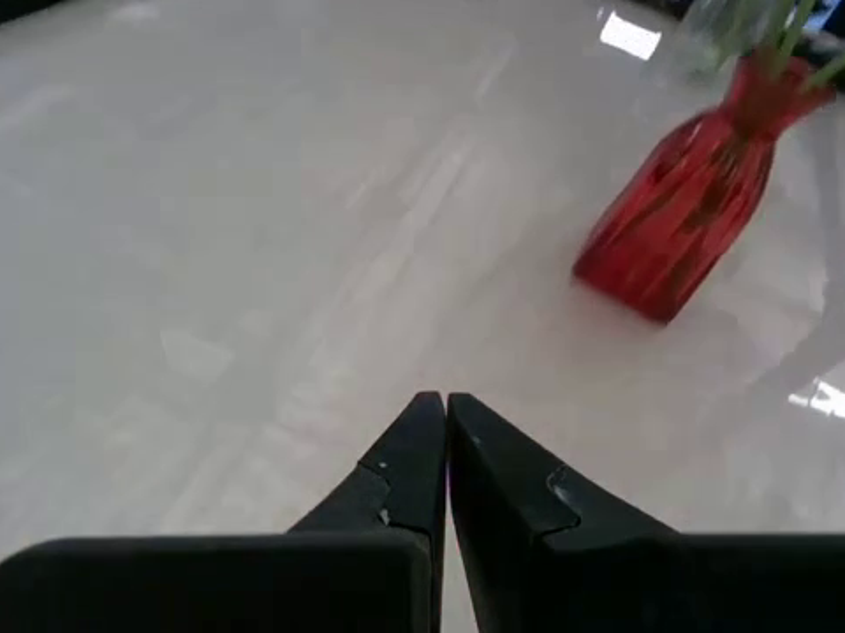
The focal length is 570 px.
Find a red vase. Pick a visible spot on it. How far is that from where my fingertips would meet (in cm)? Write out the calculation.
Where the fingertips would meet: at (444, 421), depth ~ 11.0 cm
Red vase: at (676, 217), depth ~ 24.0 cm
Ahead = object depth - fingertip depth = 24.0 - 11.0 = 13.0 cm
Right of the fingertips ~ 11.1 cm
Down from the fingertips ~ -6.3 cm
Straight-line distance = sqrt(ahead**2 + right**2 + down**2) = sqrt(13.0**2 + 11.1**2 + (-6.3)**2) = 18.2 cm
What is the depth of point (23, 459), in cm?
16.7
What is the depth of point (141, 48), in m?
0.310
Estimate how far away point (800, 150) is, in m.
0.440
